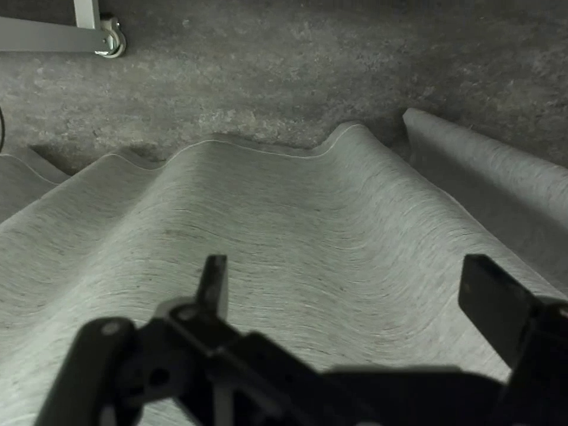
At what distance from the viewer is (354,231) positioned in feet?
2.406

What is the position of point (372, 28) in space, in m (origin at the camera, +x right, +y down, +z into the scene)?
(0.254, -0.536, 1.277)

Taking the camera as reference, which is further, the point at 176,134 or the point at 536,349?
the point at 176,134

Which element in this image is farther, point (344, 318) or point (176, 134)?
point (176, 134)

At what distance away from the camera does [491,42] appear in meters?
1.305

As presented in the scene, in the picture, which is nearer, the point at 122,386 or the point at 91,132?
the point at 122,386

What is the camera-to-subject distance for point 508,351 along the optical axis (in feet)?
0.443

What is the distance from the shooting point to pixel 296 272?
56.4 cm

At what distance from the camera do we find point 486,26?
1.289 metres

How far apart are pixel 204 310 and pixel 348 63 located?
4.263 ft

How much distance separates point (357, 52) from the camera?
129.9 centimetres

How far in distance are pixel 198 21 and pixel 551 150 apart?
1158 mm

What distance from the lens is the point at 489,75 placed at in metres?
1.335

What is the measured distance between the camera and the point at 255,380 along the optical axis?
84 millimetres

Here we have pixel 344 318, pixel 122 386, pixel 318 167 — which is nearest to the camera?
pixel 122 386

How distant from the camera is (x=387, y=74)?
1.323 meters

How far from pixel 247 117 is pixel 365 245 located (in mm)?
792

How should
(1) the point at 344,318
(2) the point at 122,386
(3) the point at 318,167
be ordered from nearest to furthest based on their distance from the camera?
(2) the point at 122,386 < (1) the point at 344,318 < (3) the point at 318,167

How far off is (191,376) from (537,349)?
0.270 ft

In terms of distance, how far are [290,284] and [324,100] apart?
0.927m

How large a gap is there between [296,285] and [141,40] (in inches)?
40.88

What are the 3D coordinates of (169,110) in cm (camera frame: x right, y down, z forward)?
(-35.8, -31.9, 133.7)

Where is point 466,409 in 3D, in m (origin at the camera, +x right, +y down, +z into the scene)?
(0.036, 0.038, 0.087)
